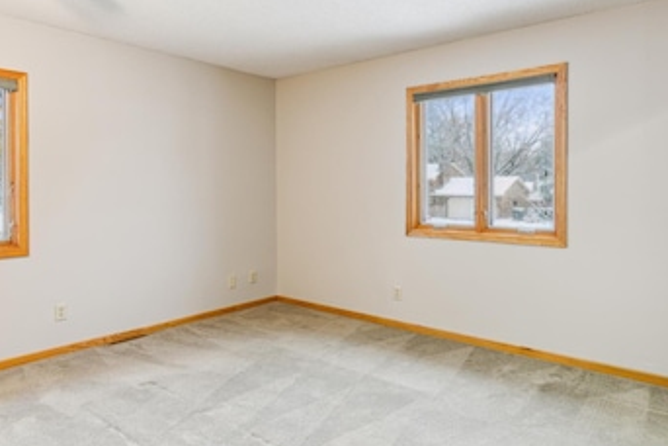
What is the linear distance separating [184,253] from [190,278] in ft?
0.79

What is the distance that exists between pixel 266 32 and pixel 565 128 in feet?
7.16

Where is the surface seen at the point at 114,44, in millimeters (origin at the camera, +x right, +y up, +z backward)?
(-1730, 1408, -3889)

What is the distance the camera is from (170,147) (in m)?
4.36

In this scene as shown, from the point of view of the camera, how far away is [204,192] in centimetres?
466

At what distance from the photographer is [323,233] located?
16.5 feet

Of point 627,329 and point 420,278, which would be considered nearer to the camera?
point 627,329

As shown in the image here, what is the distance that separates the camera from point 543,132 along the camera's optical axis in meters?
3.72

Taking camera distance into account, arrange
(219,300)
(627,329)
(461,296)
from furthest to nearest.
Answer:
1. (219,300)
2. (461,296)
3. (627,329)

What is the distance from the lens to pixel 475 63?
3.92 metres

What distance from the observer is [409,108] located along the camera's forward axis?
4.33 m

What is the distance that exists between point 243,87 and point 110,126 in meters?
1.48

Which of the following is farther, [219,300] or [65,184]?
[219,300]

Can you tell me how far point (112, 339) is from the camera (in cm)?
398

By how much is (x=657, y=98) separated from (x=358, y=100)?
2304 mm

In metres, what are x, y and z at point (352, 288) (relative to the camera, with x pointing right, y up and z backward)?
(0.16, -0.59, -4.83)

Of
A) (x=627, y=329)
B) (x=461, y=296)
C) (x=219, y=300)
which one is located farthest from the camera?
(x=219, y=300)

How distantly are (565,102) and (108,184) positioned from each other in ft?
11.1

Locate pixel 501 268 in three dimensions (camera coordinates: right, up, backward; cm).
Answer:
(122, -33, -390)

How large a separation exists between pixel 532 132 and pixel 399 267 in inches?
60.3

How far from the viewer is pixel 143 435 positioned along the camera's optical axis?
2557 millimetres

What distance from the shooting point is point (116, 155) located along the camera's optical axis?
156 inches

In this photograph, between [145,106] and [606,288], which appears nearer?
[606,288]
